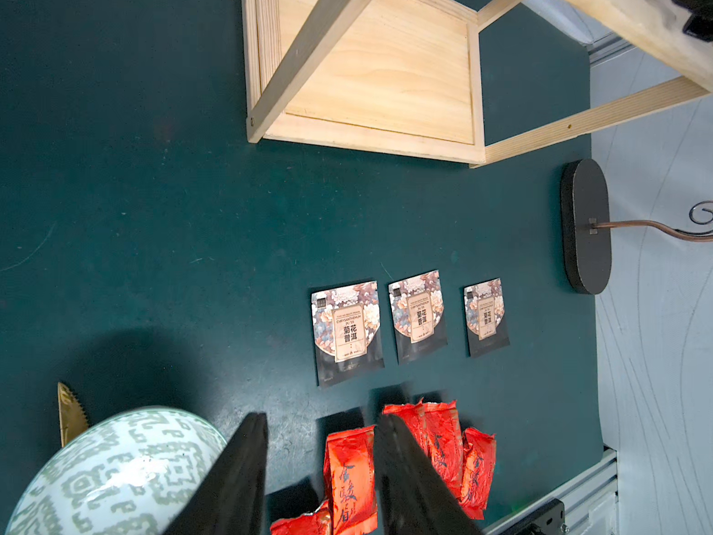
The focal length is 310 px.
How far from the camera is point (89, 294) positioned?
197 millimetres

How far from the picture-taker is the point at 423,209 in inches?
14.75

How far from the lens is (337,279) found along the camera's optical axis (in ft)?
1.015

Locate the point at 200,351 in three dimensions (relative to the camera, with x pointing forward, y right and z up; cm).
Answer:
(23.8, -12.7, -6.4)

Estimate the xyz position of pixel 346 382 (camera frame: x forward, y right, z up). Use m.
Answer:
(0.315, -0.012, -0.109)

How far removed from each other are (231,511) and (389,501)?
0.047 m

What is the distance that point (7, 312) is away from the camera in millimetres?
174

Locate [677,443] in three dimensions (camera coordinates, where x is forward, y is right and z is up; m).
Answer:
(0.573, 0.523, -0.270)

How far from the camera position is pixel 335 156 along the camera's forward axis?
0.309m

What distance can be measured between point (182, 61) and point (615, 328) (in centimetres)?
77.9

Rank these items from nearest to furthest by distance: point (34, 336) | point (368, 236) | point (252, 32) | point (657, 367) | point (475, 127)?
point (34, 336), point (252, 32), point (368, 236), point (475, 127), point (657, 367)

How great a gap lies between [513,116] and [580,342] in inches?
14.67

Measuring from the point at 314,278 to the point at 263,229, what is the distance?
0.065 meters

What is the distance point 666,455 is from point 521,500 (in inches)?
12.02

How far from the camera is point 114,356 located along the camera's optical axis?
0.675 feet

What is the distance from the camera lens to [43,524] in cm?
15.6

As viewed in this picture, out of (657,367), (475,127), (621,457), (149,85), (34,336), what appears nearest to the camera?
(34,336)

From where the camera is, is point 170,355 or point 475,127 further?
point 475,127

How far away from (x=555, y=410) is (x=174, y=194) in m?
0.604

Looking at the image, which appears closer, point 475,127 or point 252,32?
point 252,32

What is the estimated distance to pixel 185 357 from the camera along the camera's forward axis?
0.232 metres

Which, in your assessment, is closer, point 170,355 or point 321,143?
point 170,355

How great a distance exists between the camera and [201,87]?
0.238 m
